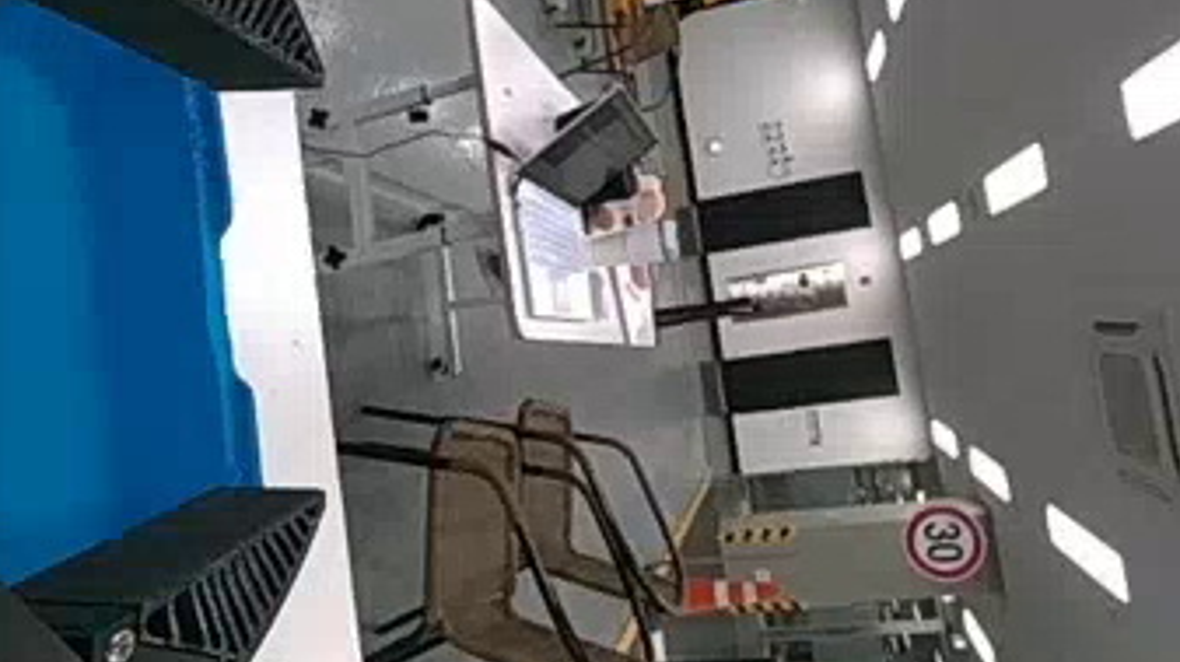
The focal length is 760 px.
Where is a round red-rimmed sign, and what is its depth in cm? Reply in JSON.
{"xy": [943, 530], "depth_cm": 446.9}
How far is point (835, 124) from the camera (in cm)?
803.1
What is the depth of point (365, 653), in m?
1.82
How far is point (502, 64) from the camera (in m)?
1.35
